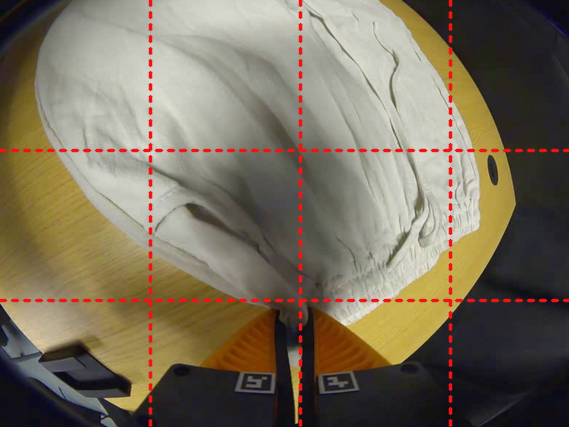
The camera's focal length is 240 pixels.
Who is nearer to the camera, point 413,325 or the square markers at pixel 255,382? The square markers at pixel 255,382
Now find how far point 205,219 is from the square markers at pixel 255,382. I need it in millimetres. 88 millimetres
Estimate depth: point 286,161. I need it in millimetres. 129 millimetres
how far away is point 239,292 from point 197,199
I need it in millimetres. 62 millimetres
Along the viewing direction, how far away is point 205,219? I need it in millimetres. 114 millimetres
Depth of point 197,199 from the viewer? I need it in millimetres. 110 millimetres
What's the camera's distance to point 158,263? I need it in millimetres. 115 millimetres
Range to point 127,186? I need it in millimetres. 97 millimetres
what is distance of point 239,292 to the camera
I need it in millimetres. 122 millimetres
